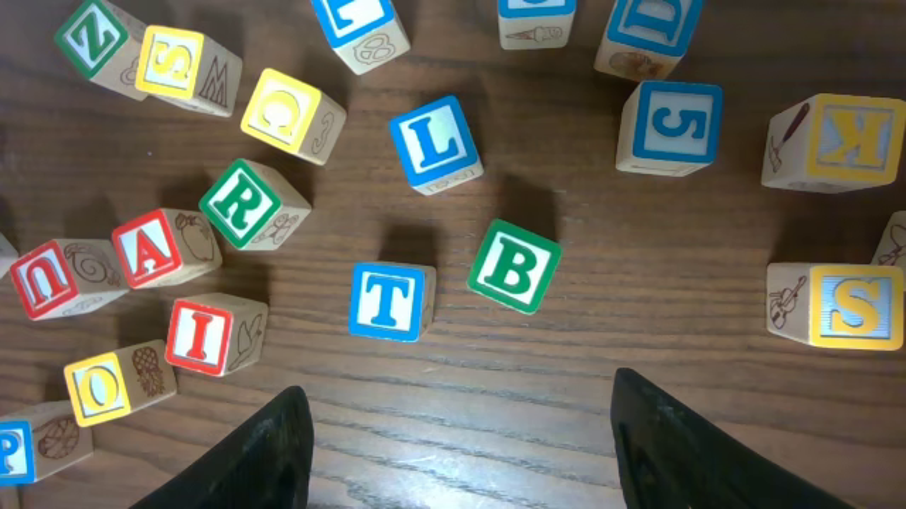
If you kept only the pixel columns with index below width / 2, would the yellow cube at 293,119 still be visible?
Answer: Yes
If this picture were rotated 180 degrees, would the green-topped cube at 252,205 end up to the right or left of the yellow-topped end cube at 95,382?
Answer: Left
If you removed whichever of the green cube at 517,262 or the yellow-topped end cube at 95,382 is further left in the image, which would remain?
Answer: The green cube
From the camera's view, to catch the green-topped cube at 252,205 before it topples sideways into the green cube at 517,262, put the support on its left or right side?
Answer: Right
